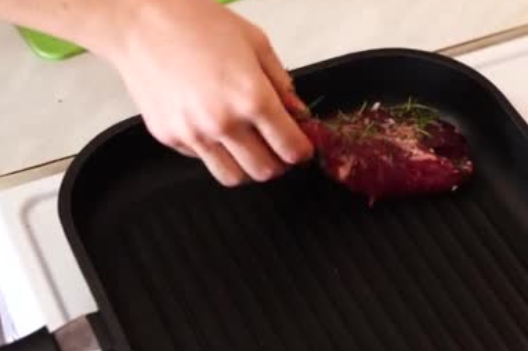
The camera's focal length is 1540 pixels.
Straight-line distance, the raw steak at 391,151 to the spot at 467,333: 14.5 cm.
The raw steak appears at a camera distance of 107.4 cm.
From where the picture was taken, the spot at 315,22 is about 122.5 cm away.
For the spot at 196,11 versus the spot at 429,97, closer to the camera is the spot at 196,11.
Taking depth into account, the spot at 196,11 and the spot at 315,22 are 33.7 cm apart.
From the viewpoint of this photo, the spot at 467,333 is 101.0 cm away.
